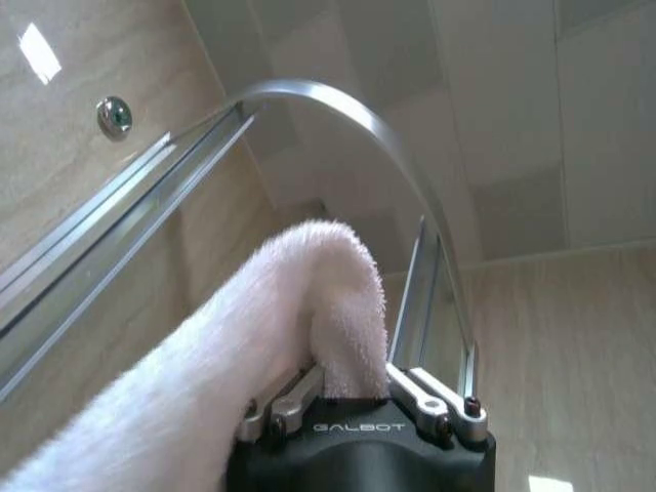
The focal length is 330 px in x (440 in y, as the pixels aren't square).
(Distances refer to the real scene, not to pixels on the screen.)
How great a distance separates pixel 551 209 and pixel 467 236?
29.0 cm

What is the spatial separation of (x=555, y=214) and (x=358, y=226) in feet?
2.405

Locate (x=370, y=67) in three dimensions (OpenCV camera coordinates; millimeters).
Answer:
(131, -482, 1165)

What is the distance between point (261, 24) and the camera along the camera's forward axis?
1.233 metres

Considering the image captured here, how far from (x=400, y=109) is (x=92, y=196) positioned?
3.377ft

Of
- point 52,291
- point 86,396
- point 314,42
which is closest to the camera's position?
point 52,291

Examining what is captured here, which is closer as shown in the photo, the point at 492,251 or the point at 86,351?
the point at 86,351

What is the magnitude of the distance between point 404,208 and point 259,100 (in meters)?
0.674

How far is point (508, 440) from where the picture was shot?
93.0 cm

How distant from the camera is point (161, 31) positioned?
128.9 cm

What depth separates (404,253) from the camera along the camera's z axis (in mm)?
1481

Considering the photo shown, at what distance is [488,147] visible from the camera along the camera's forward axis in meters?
1.150

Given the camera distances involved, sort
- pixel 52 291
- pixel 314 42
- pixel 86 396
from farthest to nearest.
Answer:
1. pixel 314 42
2. pixel 86 396
3. pixel 52 291

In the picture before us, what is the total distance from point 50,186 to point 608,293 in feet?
5.592

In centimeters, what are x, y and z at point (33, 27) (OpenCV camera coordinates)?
(-86.2, -48.3, 96.0)

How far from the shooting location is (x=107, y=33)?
1123 millimetres

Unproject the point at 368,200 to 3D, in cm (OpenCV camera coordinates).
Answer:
(15.1, -16.3, 142.2)

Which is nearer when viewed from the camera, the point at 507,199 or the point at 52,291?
the point at 52,291

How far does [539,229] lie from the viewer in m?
1.216

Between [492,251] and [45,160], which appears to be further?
[492,251]

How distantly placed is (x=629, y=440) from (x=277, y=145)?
1.353 m

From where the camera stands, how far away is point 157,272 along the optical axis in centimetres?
113.8

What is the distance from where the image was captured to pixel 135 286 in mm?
1073
